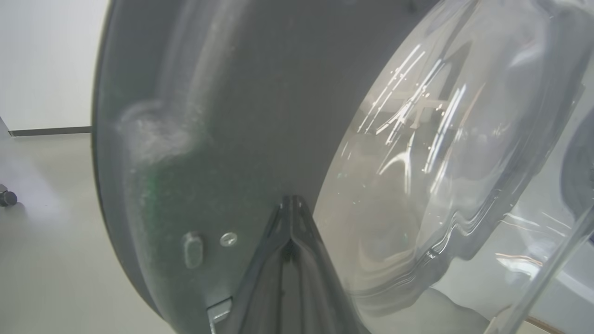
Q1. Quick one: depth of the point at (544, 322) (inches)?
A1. 13.6

